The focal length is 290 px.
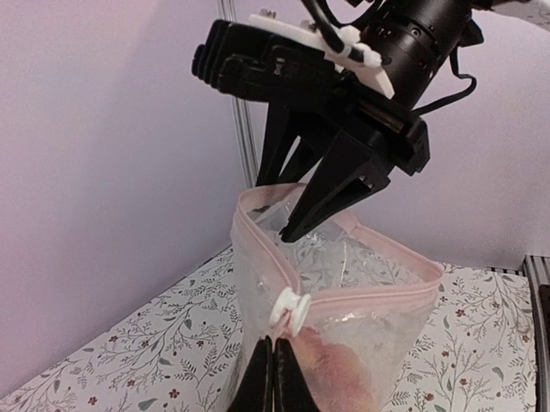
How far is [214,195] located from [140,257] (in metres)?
0.251

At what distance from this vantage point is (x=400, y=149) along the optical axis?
0.481ft

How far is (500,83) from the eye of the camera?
1.348 ft

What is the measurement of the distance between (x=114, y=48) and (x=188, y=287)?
1.712 ft

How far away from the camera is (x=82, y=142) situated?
442 mm

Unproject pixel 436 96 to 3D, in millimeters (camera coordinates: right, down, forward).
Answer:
(325, -209, 491)

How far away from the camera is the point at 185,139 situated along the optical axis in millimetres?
638

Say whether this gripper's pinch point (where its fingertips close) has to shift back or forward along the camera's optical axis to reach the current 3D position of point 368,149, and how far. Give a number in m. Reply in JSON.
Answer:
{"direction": "forward", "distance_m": 0.047}

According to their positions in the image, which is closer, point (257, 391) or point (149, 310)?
point (257, 391)

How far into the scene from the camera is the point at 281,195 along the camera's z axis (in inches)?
7.68

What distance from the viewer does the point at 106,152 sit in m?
0.485

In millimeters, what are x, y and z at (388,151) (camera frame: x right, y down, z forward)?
(63, -28, 150)

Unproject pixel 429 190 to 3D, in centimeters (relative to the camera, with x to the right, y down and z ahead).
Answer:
(33.8, -2.6, 57.1)

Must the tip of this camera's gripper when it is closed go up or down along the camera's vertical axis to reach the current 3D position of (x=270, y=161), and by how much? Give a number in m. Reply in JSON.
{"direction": "up", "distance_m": 0.077}

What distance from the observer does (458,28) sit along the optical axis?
0.465ft

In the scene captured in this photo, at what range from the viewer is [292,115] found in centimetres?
17.2

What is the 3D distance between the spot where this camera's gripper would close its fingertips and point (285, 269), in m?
0.033

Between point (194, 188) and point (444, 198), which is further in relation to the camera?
point (194, 188)

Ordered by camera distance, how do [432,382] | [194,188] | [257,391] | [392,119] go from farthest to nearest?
[194,188] > [432,382] > [392,119] > [257,391]

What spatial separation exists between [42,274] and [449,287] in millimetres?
741

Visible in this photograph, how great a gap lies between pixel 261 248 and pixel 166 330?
456 millimetres

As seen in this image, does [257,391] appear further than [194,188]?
No

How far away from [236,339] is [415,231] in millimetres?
455

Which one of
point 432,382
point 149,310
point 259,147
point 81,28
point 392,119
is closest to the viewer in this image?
point 392,119

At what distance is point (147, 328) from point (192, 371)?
0.153 meters

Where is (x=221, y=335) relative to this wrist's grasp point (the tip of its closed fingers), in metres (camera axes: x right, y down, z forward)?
(-0.088, 0.177, 0.370)

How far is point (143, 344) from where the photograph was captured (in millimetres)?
449
